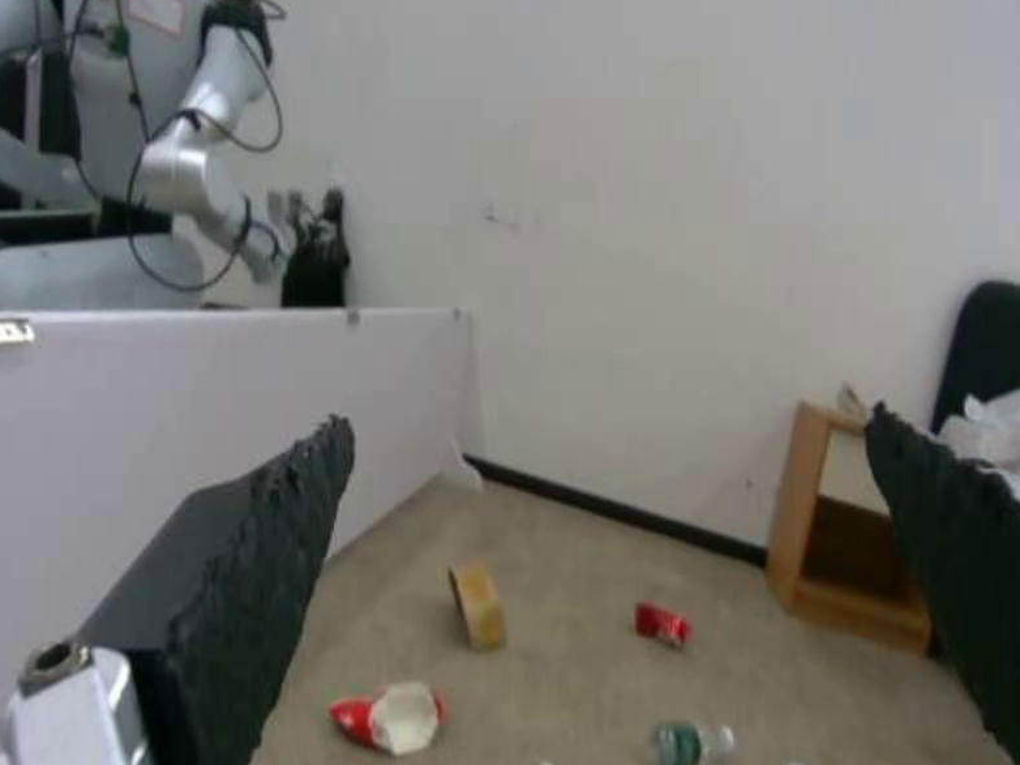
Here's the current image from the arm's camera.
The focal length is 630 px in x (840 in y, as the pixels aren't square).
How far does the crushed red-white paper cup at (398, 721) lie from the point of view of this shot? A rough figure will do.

approximately 93 cm

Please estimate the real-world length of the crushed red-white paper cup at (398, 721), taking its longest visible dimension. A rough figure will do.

approximately 14 cm

